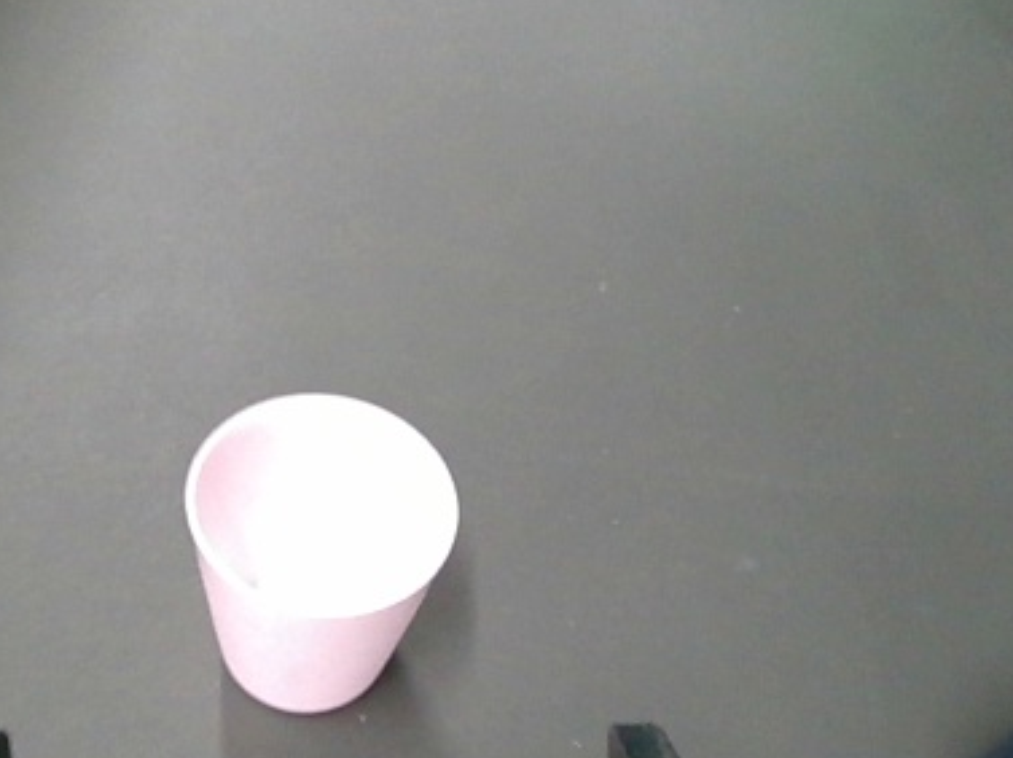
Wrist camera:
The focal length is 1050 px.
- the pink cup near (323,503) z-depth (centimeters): 33.5
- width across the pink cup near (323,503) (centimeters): 7.3
